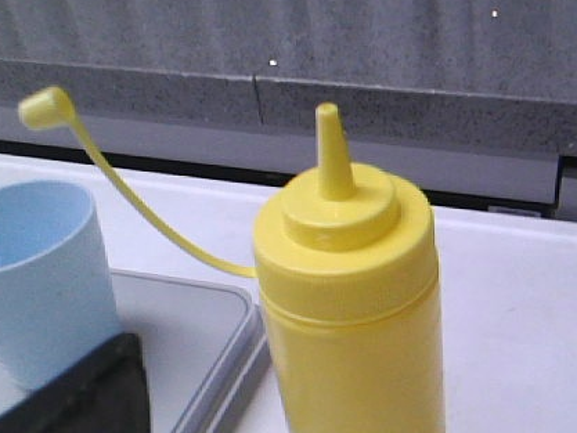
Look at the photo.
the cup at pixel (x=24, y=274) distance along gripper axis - 15.7 cm
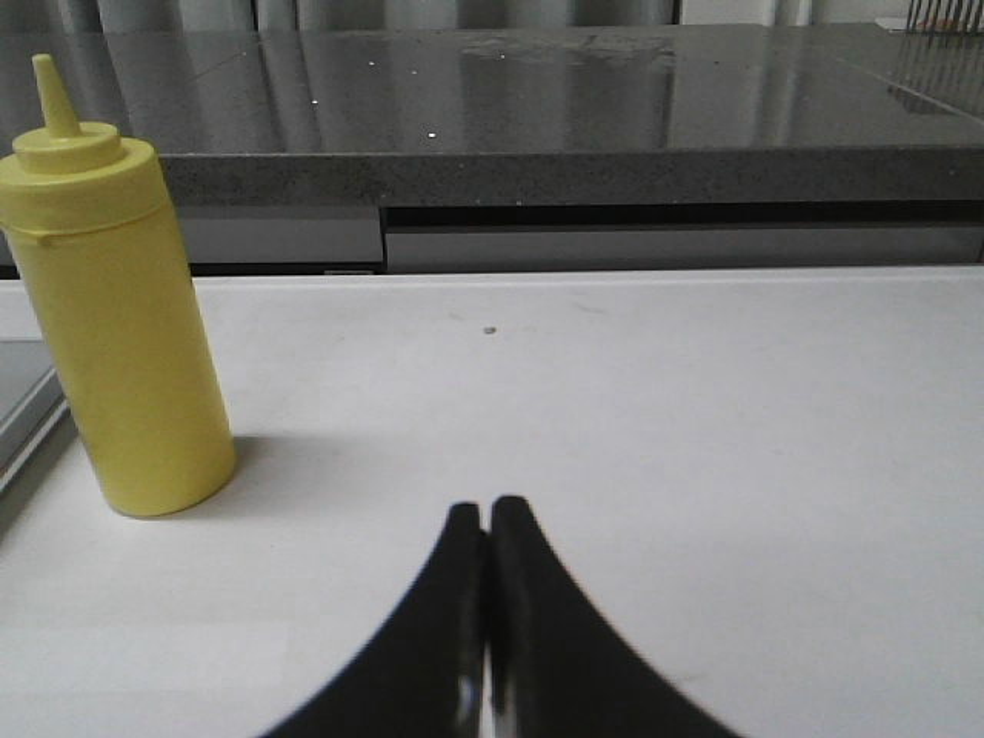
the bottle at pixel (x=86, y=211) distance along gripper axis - 18.0 cm
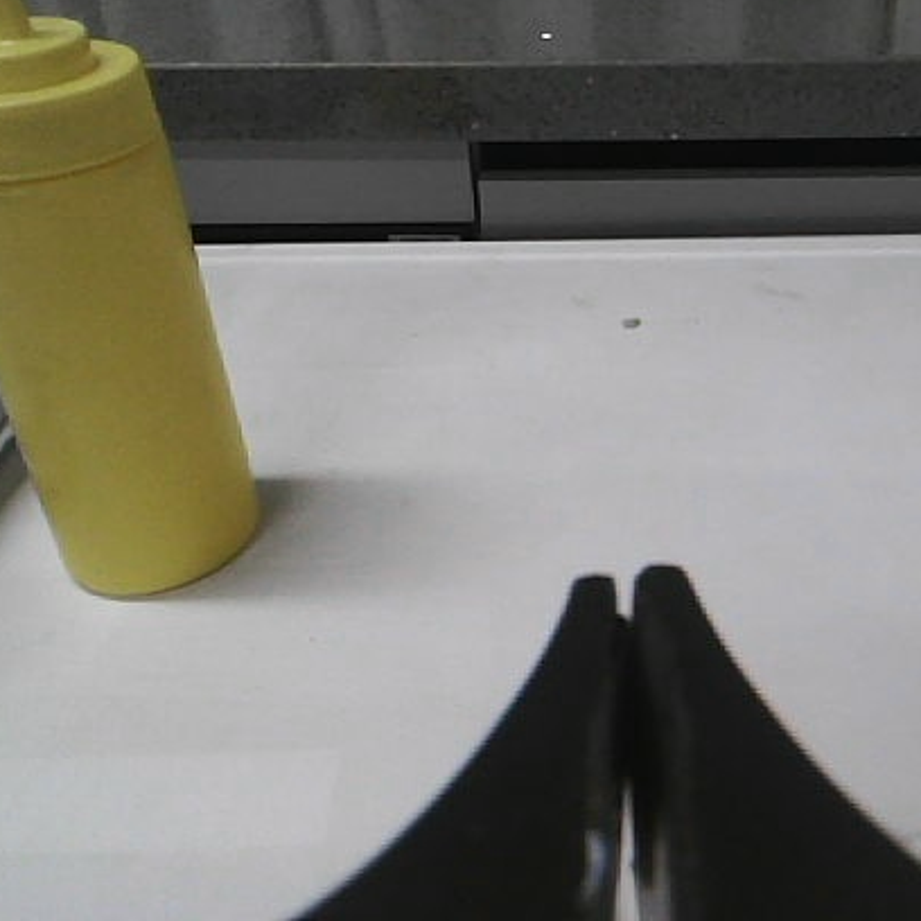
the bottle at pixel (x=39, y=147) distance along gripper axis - 18.0 cm
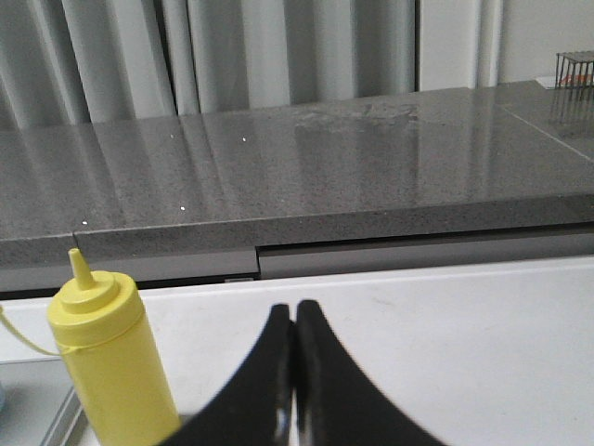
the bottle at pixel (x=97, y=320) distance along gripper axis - 16.0 cm
